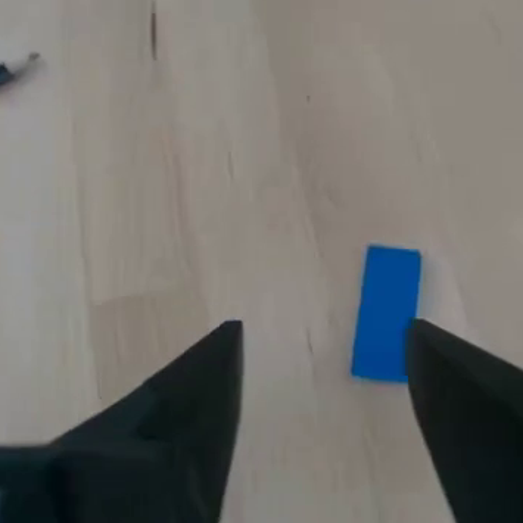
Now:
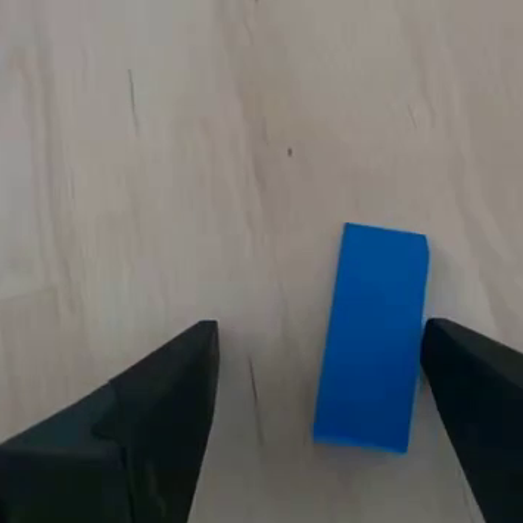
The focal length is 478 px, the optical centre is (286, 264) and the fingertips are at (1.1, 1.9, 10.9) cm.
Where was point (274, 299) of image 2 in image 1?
[322, 294]
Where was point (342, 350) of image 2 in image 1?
[366, 332]
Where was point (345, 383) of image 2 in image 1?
[368, 346]
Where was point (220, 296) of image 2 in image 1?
[287, 294]
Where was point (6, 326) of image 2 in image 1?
[157, 310]
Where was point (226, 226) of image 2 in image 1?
[291, 247]
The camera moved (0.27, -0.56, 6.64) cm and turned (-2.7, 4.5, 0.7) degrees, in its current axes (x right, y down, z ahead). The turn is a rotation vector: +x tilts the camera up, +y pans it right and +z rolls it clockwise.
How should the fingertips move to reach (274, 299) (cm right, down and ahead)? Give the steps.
Match in image 1: (322, 294)
Lens distortion: small
Without the rotation = (322, 294) rotated by (2.7, -4.5, -0.7) degrees = (285, 271)
Disparity in y = 271 − 299 = -28 px
Pixels from centre = 271 − 264 = 7 px
Depth = (focal length × move down − pixels from centre × move ahead) / disparity = (478 × (-0.56) − 7 × 6.64) / (-28) = (-267.68 − 46.48) / (-28) = -314.16 / (-28) = 11.2 cm
Right of the camera = (x − centre x) × depth / focal length = (274 − 286) × 11.2 / 478 = -0.3 cm
Down from the camera = (y − centre y) × depth / focal length = (299 − 264) × 11.2 / 478 = 0.8 cm
Offset = (right, down, depth) − fingertips = (-0.3, 0.8, 11.2) − (1.1, 1.9, 10.9) = (-1.4, -1.1, 0.3) cm
Would closing now pinch that exact spot? maybe
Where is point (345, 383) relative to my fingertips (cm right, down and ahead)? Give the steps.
Match in image 1: (368, 346)
Lens distortion: small
Without the rotation = (368, 346) rotated by (2.7, -4.5, -0.7) degrees = (330, 321)
Disparity in y = 321 − 383 = -62 px
Pixels from centre = 321 − 264 = 57 px
Depth = (focal length × move down − pixels from centre × move ahead) / disparity = (478 × (-0.56) − 57 × 6.64) / (-62) = (-267.68 − 378.48) / (-62) = -646.16 / (-62) = 10.4 cm
Right of the camera = (x − centre x) × depth / focal length = (345 − 286) × 10.4 / 478 = 1.3 cm
Down from the camera = (y − centre y) × depth / focal length = (383 − 264) × 10.4 / 478 = 2.6 cm
Offset = (right, down, depth) − fingertips = (1.3, 2.6, 10.4) − (1.1, 1.9, 10.9) = (0.2, 0.7, -0.5) cm
Would closing now pinch that exact spot? yes
